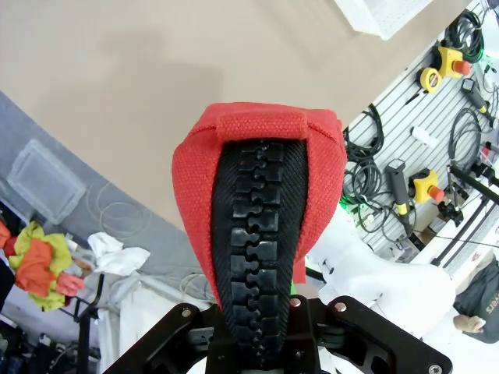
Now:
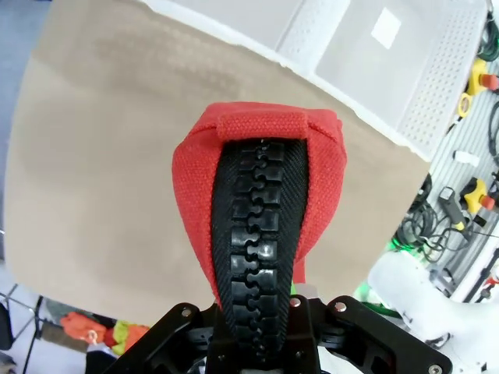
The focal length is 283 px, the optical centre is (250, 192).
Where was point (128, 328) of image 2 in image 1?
[31, 240]
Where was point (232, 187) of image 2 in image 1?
on the gripper
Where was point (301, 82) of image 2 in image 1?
out of view
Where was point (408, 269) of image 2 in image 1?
[339, 219]
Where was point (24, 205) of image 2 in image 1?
out of view
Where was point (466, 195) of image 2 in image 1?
[416, 180]
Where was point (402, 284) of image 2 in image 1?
[330, 232]
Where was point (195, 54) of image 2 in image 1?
out of view
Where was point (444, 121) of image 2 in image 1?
[405, 17]
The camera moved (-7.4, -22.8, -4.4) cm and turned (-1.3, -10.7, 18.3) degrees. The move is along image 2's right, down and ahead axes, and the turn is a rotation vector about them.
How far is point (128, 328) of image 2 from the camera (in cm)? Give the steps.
Same point in image 1: (31, 240)
Lens distortion: too large to triangulate
Estimated depth ≈ 129.1 cm
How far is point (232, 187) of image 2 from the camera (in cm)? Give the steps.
Same point in image 1: it moves with the camera, so can't triangulate
Estimated depth ≈ 8.1 cm
